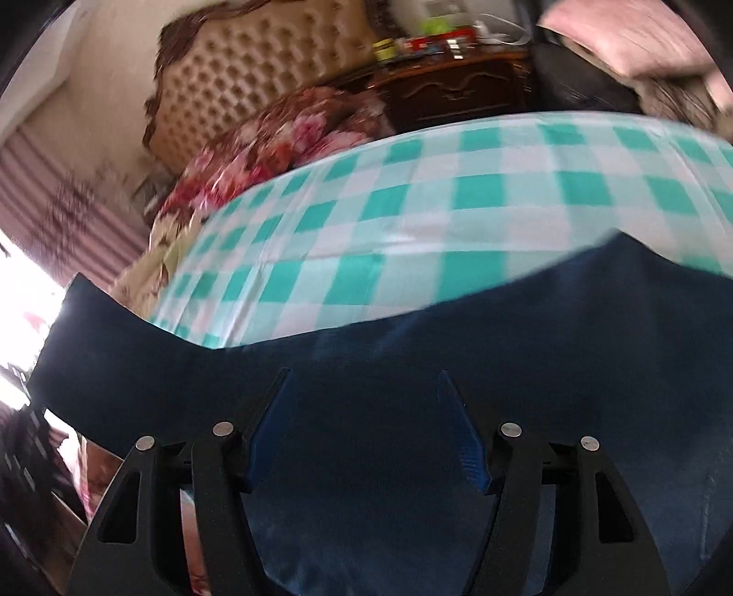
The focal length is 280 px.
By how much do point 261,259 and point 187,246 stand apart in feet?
1.586

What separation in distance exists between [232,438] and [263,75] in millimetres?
1683

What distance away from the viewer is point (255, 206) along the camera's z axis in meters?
0.539

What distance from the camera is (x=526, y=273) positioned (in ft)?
0.637

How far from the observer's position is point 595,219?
18.1 cm

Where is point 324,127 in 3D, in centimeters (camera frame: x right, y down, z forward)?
(-15.9, -64.4, 87.9)

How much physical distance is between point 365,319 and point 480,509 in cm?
17.8

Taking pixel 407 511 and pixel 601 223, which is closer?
pixel 407 511

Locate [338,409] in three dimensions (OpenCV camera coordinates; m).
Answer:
(-0.022, 0.077, 0.196)

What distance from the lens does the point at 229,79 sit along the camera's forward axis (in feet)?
3.516

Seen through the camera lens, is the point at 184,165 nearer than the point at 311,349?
No

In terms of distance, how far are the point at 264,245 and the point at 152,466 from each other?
40.9 cm

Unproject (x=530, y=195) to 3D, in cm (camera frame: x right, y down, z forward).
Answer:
(15.8, -10.6, 22.8)

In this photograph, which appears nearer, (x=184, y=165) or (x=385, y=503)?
(x=385, y=503)

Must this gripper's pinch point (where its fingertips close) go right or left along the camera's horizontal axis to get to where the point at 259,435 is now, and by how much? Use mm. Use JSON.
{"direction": "left", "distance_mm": 32}

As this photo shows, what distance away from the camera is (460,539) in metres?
0.115

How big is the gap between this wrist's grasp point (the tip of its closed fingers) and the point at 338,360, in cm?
9.3

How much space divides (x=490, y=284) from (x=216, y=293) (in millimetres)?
414

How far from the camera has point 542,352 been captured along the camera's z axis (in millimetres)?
149

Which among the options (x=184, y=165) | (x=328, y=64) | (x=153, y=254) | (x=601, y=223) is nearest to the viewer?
(x=601, y=223)

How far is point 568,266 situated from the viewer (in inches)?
6.14

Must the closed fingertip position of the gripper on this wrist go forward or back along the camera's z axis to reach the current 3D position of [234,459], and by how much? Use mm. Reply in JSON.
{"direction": "back", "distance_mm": 68}

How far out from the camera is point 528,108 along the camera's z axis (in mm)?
676

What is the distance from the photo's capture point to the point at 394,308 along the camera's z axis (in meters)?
0.239

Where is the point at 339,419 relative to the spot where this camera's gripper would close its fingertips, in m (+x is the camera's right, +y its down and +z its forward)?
(-0.022, 0.046, 0.061)

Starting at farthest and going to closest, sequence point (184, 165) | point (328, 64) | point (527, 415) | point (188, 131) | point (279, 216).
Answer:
point (184, 165)
point (188, 131)
point (328, 64)
point (279, 216)
point (527, 415)

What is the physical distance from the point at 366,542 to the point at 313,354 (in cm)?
15.8
